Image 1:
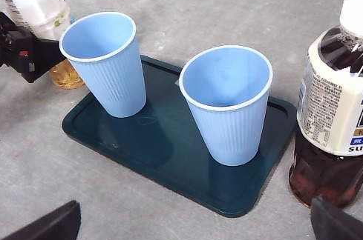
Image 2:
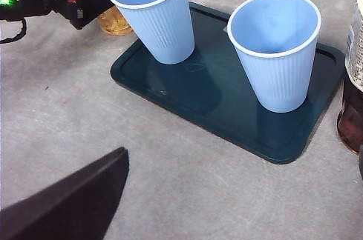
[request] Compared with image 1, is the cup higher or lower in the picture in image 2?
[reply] Higher.
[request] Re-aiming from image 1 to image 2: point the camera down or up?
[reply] Down.
